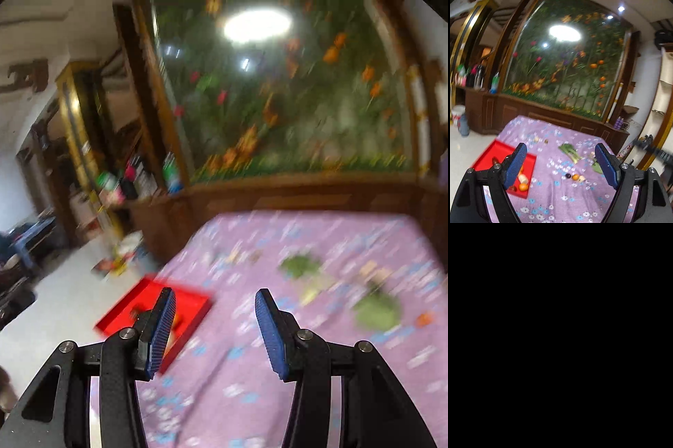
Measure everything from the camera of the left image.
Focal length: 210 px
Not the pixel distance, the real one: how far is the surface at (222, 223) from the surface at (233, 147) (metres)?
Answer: They're about 0.83 meters apart.
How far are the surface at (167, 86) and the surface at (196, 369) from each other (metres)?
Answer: Best guess: 1.80 meters.
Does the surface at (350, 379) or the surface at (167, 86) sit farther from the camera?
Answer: It's the surface at (167, 86).
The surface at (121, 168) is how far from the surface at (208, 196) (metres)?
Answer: It comes to 1.22 meters.
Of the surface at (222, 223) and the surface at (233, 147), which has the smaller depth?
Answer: The surface at (222, 223), by the look of it.
